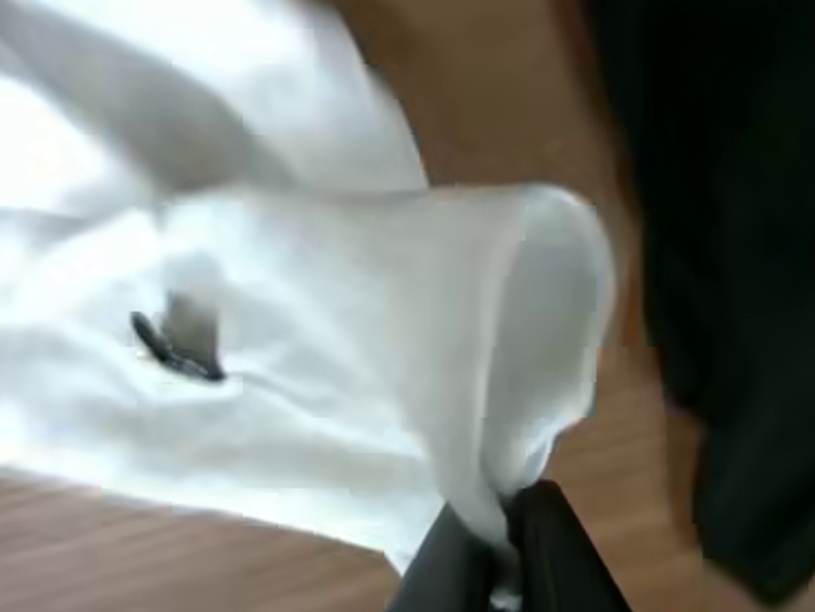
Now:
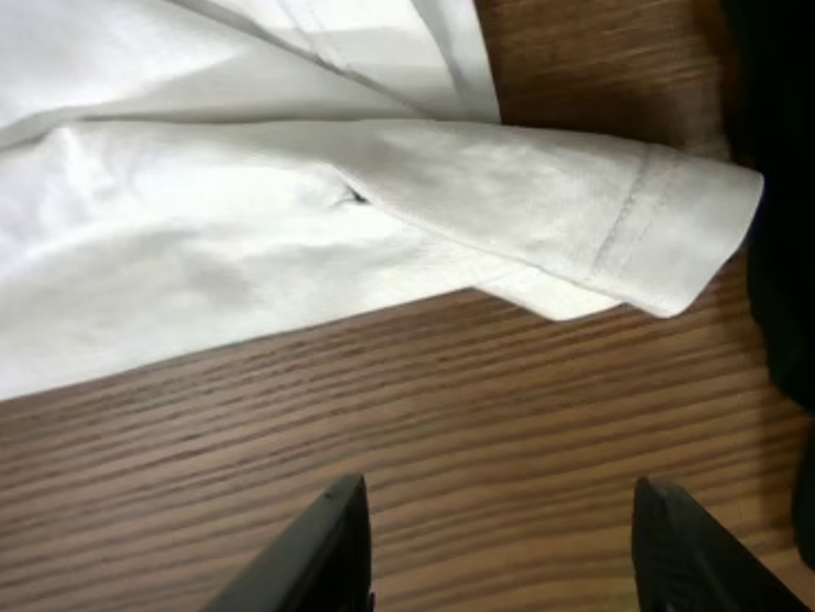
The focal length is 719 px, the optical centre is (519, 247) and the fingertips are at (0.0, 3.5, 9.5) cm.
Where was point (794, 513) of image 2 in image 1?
[694, 513]
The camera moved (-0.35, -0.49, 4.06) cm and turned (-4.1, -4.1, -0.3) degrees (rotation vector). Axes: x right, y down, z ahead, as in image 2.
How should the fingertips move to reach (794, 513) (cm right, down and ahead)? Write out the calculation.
Same point in image 1: (694, 513)
Lens distortion: small
Corrected for the turn = (694, 513) rotated by (4.1, 4.1, 0.3) degrees = (743, 462)
Shift in x = 743 − 794 = -51 px
Pixels from centre = 743 − 519 = 224 px
Depth = (focal length × move right − pixels from centre × move ahead) / shift = (719 × (-0.35) − 224 × 4.06) / (-51) = (-251.65 − 909.44) / (-51) = -1161.09 / (-51) = 22.8 cm
Right of the camera ≈ 8.8 cm
Down from the camera ≈ 8.5 cm
Offset = (right, down, depth) − fingertips = (8.8, 8.5, 22.8) − (0.0, 3.5, 9.5) = (8.8, 5.0, 13.3) cm
Between the fingers? no
